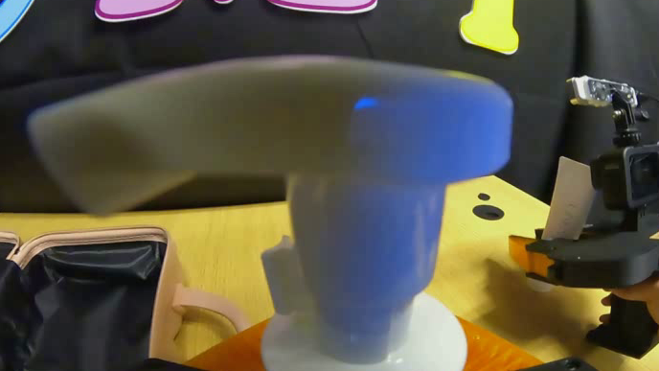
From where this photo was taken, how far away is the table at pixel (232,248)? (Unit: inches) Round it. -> Roughly 15 in from the viewpoint.
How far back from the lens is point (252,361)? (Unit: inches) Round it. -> Approximately 3 in.
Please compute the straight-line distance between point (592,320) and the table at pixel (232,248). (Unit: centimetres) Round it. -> It comes to 44 cm.
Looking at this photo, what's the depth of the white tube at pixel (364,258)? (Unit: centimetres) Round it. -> It's about 6 cm away.
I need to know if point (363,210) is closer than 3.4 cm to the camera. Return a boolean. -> False
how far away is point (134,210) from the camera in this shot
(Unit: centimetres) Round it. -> The depth is 46 cm.
